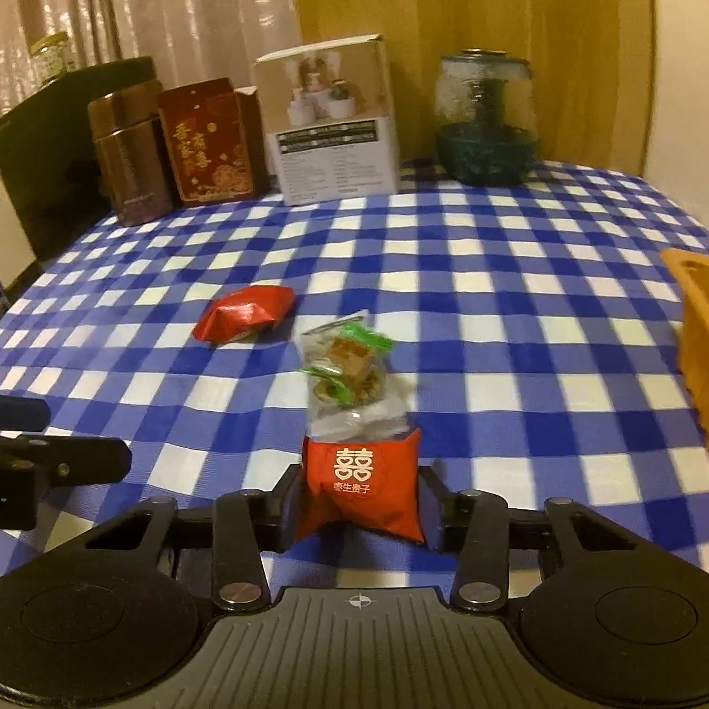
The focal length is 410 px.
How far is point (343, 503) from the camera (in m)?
0.130
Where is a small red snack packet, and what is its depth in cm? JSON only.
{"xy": [360, 485], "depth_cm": 12.9}
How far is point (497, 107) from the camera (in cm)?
35.4
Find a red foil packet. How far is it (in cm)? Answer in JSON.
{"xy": [247, 313], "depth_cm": 25.9}
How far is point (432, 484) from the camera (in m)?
0.117
